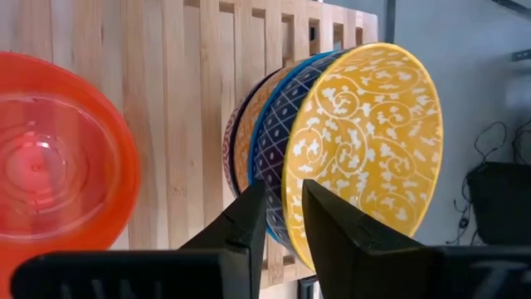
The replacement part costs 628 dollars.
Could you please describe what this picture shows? A black gripper is held over a slatted wooden rack with several patterned round dishes standing in it, beside a shiny red-orange round container.
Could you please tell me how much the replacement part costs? The replacement part costs 628 dollars.
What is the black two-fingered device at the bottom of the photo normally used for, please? Gripping and picking up objects.
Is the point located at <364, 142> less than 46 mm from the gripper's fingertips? no
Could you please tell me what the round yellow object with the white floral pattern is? It appears to be a decorated plate or shallow dish.
